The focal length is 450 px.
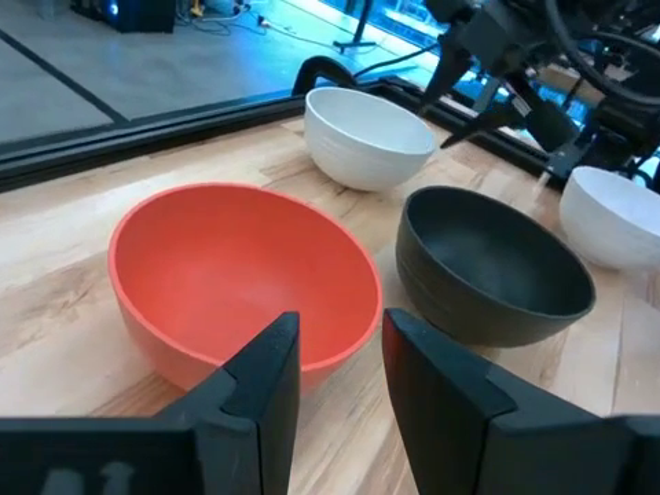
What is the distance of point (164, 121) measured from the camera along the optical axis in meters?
0.450

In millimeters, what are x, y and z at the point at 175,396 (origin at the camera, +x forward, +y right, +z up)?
(242, -87, -83)

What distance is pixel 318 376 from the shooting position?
8.29 inches

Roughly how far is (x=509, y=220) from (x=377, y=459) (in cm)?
23.1

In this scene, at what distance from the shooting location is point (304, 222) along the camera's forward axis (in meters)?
0.302

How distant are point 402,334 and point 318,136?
14.99 inches

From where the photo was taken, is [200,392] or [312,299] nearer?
[200,392]

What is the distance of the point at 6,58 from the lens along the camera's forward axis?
2.312 m

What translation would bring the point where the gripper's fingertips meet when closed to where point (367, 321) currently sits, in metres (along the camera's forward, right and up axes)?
(0.133, 0.018, -0.020)

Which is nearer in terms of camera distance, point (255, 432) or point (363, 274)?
point (255, 432)

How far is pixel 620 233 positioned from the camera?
0.482 m

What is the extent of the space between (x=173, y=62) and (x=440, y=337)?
11.056 ft

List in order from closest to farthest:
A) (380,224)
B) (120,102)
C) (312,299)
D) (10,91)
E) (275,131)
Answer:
(312,299) < (380,224) < (275,131) < (10,91) < (120,102)

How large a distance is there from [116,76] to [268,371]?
2969mm

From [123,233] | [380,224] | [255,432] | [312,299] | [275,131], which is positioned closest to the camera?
[255,432]

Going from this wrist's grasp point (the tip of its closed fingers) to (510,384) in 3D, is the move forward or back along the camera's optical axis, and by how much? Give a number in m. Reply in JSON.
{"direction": "back", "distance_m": 0.041}

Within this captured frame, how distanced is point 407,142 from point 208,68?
2.974 metres

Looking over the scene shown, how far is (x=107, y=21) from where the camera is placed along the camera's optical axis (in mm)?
3201

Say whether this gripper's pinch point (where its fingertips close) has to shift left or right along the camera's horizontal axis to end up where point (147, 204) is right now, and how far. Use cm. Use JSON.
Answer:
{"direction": "left", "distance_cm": 10.7}

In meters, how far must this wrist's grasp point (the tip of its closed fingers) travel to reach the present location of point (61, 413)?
0.185

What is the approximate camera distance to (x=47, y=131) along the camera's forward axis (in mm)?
1902

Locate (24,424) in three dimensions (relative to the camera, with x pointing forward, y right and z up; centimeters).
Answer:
(3.4, -2.5, -1.4)

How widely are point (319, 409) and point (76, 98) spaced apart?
8.155ft

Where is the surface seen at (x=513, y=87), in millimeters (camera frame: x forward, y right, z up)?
(403, 160, 141)

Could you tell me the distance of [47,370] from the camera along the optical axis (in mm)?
228

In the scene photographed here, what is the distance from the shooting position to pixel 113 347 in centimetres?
25.3

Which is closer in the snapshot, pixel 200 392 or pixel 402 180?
pixel 200 392
